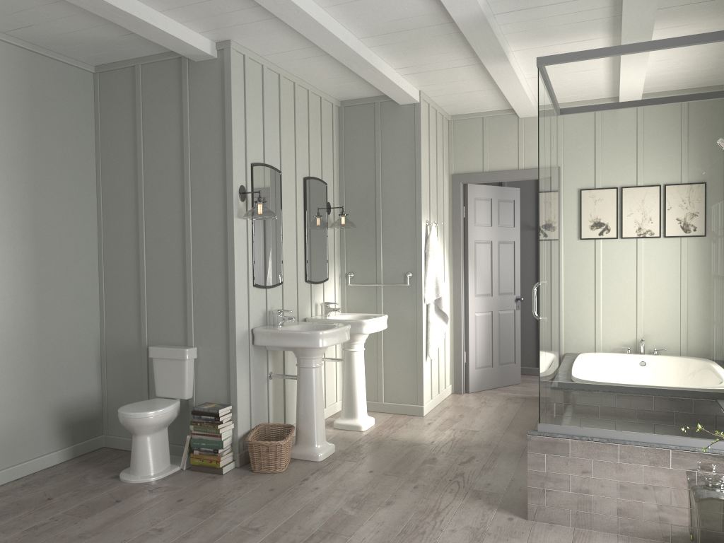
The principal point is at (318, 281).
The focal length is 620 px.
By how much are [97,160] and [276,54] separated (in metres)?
1.50

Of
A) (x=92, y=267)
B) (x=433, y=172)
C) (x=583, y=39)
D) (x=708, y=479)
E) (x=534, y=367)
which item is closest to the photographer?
(x=708, y=479)

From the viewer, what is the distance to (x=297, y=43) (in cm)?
411

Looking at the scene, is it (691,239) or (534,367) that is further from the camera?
(534,367)

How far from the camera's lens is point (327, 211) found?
5.35 m

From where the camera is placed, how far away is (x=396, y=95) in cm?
505

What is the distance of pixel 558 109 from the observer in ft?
10.3

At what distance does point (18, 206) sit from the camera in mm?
3961

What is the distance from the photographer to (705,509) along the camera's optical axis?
2701mm

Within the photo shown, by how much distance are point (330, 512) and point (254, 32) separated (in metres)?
2.88

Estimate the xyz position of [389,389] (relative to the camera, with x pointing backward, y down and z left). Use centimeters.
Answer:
(-552, 95, -63)

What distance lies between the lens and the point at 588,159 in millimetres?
3073

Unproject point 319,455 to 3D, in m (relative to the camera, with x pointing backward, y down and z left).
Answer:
(-4.20, 1.17, -0.01)

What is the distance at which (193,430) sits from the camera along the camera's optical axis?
159 inches

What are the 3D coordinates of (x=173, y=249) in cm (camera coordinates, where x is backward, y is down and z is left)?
(-429, -22, 99)

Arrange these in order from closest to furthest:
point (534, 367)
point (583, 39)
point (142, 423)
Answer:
point (142, 423) < point (583, 39) < point (534, 367)

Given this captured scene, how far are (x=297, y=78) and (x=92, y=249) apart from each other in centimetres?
202

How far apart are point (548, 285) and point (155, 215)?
263 centimetres

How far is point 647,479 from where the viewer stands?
2.97 meters

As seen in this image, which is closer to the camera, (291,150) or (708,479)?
(708,479)

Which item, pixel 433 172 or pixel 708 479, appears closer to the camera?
pixel 708 479

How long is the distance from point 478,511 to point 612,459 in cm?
75

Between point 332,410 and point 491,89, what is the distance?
3069mm
